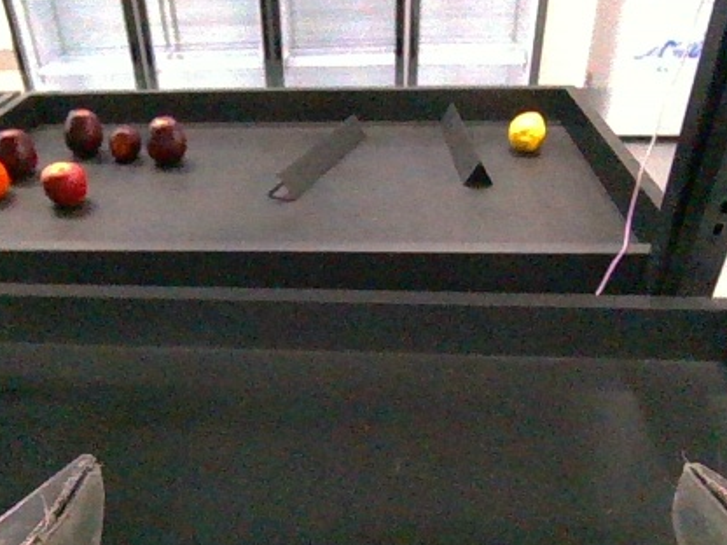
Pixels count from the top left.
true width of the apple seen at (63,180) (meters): 0.07
